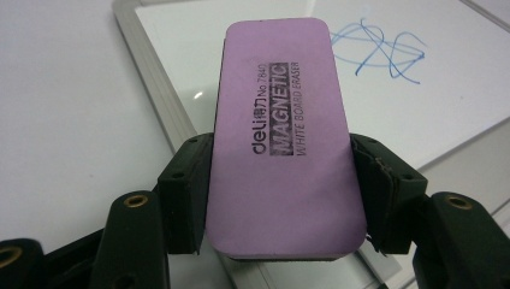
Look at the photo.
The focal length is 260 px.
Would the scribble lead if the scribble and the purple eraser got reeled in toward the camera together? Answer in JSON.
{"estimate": "no"}
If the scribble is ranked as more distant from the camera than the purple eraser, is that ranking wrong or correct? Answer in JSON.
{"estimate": "correct"}
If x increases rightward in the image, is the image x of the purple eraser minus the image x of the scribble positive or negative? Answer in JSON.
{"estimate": "negative"}
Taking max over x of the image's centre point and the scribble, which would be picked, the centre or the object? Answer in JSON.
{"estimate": "the object"}
